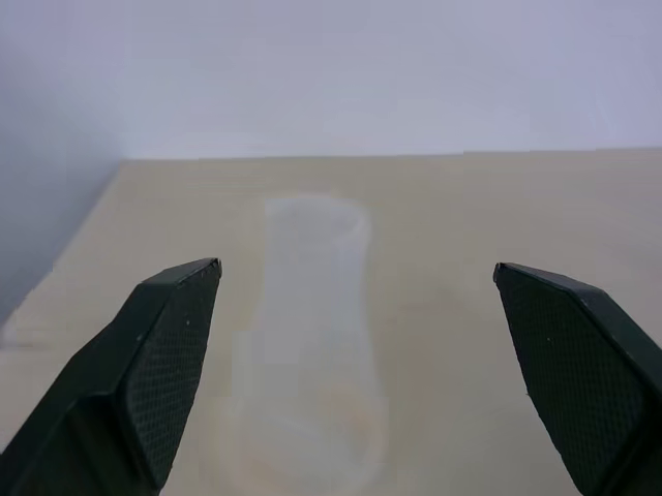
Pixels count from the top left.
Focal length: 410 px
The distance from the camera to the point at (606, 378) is 2.5 inches.
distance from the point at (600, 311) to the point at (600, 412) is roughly 0.6 inches
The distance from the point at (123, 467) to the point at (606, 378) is 3.0 inches.
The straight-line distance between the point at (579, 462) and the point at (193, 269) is 3.1 inches.
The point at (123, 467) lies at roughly 2.4 inches from the camera.
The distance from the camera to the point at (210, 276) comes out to 3.7 inches.
